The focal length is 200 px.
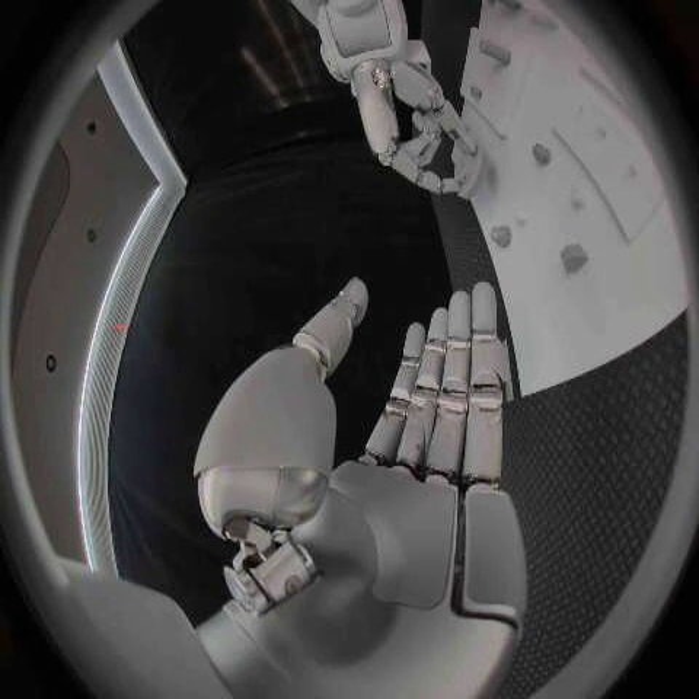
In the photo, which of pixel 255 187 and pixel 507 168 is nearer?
pixel 507 168

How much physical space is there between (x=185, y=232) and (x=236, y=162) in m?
0.812

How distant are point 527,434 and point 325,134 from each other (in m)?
1.961

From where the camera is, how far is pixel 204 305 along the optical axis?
83.3 centimetres

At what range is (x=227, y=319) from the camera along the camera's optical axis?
79.4cm

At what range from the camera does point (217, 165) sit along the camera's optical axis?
1.383 metres

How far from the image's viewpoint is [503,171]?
173mm

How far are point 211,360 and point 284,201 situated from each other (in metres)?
0.857

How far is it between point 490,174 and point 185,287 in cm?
135.0

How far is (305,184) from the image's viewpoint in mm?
1115

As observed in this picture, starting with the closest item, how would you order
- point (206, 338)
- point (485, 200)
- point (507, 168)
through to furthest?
1. point (507, 168)
2. point (485, 200)
3. point (206, 338)

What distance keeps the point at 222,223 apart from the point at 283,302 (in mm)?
822

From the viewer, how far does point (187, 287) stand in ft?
2.904

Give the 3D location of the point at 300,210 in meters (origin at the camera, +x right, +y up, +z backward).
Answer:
(-0.300, 0.638, -1.014)

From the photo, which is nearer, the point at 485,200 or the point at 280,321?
the point at 485,200

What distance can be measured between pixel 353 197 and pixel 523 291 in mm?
1091

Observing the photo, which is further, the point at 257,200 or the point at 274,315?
the point at 257,200

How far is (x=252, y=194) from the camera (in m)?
1.150

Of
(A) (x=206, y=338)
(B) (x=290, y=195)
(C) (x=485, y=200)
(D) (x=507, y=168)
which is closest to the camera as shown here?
(D) (x=507, y=168)

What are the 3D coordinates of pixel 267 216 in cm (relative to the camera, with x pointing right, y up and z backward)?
(-51.4, 64.1, -103.0)

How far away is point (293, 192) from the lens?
3.581ft

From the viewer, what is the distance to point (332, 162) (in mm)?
1202

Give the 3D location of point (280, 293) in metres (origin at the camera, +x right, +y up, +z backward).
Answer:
(-0.316, 0.197, -0.821)
